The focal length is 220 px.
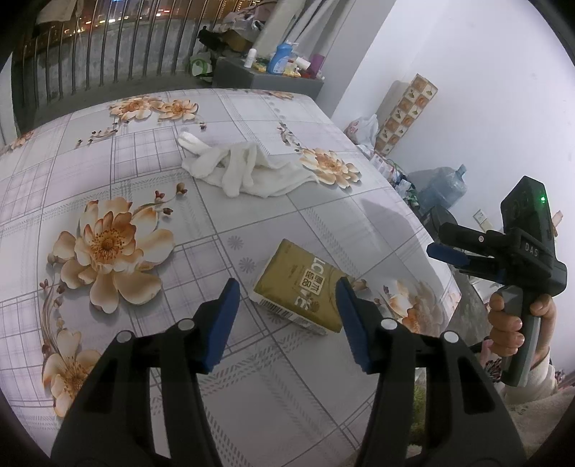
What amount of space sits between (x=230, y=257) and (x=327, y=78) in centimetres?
150.4

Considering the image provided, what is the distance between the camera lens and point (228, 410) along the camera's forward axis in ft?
0.361

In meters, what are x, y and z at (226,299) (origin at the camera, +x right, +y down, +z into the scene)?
(-0.029, 0.033, 0.098)

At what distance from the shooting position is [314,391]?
0.137 meters

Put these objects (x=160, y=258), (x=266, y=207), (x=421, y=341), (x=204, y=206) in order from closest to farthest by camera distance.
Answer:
(x=421, y=341)
(x=160, y=258)
(x=204, y=206)
(x=266, y=207)

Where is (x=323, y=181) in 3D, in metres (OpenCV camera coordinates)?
(0.050, -0.067, 0.306)

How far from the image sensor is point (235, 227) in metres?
0.209

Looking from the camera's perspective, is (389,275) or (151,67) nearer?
(389,275)

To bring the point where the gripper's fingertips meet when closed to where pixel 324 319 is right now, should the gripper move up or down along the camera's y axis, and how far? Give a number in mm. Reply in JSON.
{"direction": "down", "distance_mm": 32}

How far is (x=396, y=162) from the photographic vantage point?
5.400ft

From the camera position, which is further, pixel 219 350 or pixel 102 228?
pixel 102 228

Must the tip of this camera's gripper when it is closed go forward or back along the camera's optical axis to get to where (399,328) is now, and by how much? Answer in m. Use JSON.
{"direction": "back", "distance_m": 0.060}

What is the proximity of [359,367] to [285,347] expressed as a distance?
0.234ft

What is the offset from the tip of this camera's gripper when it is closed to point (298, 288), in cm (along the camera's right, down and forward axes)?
(0.8, 0.9, 2.8)

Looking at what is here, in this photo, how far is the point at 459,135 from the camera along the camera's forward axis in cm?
114.5

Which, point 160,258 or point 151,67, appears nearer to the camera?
point 160,258

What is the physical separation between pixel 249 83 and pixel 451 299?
107.9cm

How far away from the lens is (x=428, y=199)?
134.3 cm

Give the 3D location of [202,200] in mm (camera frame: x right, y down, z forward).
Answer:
(-89, -29, 214)

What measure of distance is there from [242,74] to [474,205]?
5.774 ft

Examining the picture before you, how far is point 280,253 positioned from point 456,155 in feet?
5.652

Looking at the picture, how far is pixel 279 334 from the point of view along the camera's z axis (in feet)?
0.528

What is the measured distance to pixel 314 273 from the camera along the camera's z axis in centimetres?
17.1

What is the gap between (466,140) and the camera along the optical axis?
1.118 meters

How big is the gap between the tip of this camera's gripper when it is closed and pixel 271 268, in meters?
0.034

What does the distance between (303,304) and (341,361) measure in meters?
0.068

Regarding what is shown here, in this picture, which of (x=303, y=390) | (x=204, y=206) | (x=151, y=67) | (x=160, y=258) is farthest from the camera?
(x=151, y=67)
